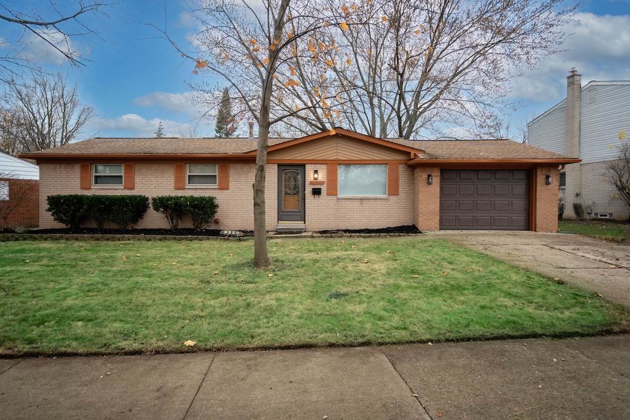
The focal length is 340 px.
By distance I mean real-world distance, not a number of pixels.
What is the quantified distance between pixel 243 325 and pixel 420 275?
11.0ft

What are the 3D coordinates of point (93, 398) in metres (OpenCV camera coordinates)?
(-1.62, 1.38, 2.48)

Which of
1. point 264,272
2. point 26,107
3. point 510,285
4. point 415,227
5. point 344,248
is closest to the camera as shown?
point 510,285

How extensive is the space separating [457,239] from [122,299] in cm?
879

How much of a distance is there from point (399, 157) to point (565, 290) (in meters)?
7.97

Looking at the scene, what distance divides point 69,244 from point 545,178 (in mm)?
15129

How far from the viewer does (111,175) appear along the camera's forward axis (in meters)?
12.5

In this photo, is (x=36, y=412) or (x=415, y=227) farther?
(x=415, y=227)

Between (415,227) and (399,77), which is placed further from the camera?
(399,77)

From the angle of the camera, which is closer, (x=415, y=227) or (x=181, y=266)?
(x=181, y=266)

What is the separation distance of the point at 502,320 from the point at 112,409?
12.6 ft

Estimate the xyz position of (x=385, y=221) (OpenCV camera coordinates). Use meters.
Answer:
(2.55, 0.40, 12.24)

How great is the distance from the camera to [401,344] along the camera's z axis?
3.37 m

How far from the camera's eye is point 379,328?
12.1 feet

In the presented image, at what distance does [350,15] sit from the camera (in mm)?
6551

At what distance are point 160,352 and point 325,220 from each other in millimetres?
9244

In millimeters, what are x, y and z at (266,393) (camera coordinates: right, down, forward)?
(-361, 1377, 2527)

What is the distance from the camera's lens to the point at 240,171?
12.3 m

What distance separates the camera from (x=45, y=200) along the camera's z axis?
12.3m

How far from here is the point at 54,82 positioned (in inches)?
957

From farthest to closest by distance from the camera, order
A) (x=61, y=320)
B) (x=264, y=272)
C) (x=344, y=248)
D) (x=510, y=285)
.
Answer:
(x=344, y=248) > (x=264, y=272) > (x=510, y=285) > (x=61, y=320)

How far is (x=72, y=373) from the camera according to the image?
2.84 metres

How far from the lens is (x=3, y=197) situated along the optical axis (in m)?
13.6
